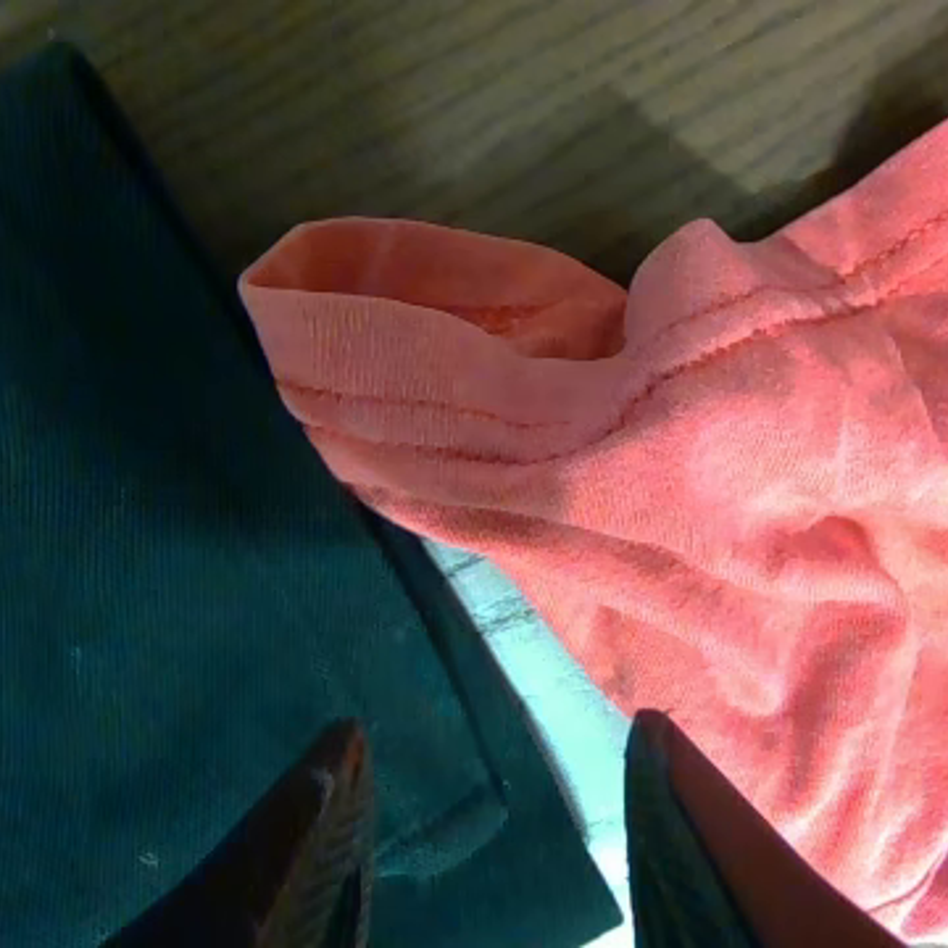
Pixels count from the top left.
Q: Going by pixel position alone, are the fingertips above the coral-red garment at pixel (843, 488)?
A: No.
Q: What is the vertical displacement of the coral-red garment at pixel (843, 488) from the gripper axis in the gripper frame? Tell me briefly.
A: I'd say 15 millimeters up.
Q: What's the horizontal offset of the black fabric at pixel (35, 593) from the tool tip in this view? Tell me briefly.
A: 72 millimeters left, roughly.
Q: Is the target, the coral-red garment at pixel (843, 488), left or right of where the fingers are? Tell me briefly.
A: Right, I think.
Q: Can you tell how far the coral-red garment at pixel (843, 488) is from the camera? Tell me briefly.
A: I'd estimate 128 millimeters.
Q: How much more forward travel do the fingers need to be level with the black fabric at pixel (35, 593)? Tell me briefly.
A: Estimated 41 millimeters.
